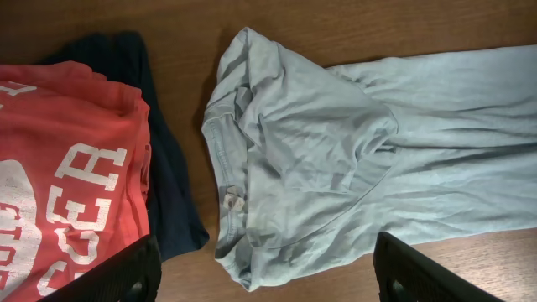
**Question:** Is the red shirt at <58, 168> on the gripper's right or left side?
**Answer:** The answer is left.

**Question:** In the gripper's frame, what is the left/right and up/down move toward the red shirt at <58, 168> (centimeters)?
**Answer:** Go 17.6 cm left and 4.0 cm down.

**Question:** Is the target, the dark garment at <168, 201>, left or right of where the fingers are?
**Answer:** Left, no doubt.

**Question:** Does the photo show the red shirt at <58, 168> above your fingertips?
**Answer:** Yes.

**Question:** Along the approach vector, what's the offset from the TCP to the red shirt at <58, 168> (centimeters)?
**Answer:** 12.5 cm.

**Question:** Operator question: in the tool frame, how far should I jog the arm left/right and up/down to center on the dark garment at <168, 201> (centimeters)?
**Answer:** Move 10.6 cm left and 10.1 cm down.

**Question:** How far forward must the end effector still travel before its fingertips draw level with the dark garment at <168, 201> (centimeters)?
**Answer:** Around 16.3 cm forward.

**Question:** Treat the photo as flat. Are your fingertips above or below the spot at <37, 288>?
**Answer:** In the photo, the fingertips are above the spot at <37, 288>.

